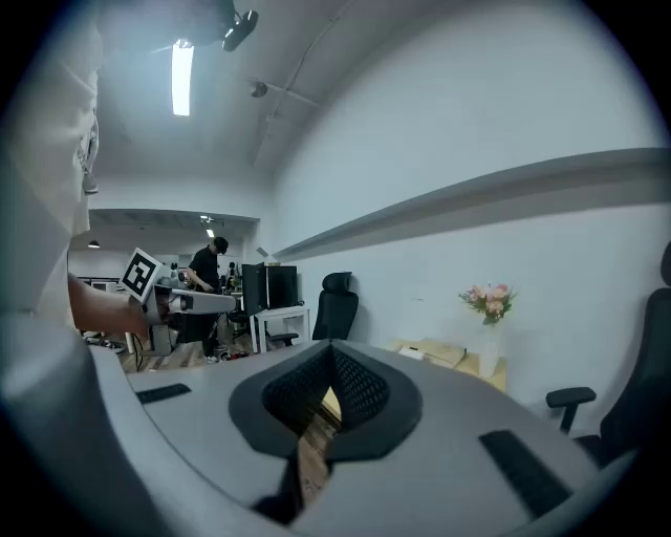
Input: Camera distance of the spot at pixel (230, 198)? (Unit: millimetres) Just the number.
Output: 2403
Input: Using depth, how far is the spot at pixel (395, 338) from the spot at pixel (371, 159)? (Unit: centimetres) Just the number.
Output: 113.4
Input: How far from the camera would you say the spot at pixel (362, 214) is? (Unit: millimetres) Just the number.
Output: 947
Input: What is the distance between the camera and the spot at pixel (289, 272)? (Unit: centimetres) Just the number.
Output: 190.5
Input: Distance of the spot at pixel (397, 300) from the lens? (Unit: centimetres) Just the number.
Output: 91.7
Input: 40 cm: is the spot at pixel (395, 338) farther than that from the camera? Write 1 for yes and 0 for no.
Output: 1
